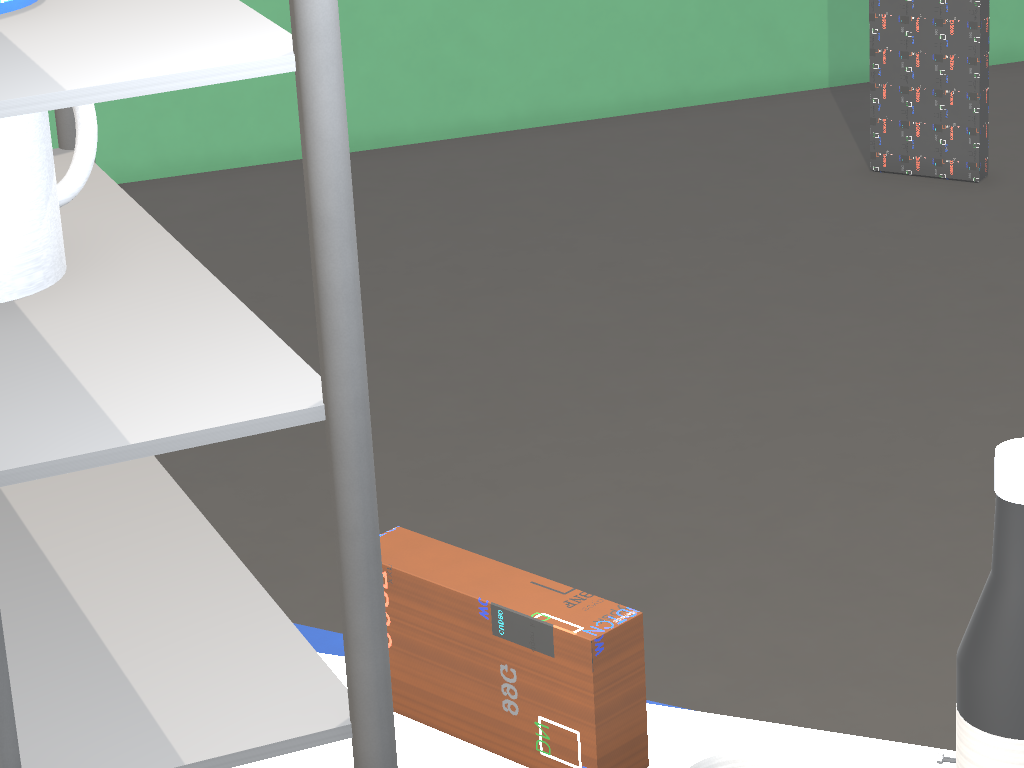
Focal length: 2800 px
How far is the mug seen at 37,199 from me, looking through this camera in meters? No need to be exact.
1.2 m.
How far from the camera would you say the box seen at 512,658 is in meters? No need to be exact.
1.4 m.
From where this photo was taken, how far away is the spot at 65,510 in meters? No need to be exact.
1.3 m.
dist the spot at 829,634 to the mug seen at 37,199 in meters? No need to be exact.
1.8 m.
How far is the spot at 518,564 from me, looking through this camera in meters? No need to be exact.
3.1 m.
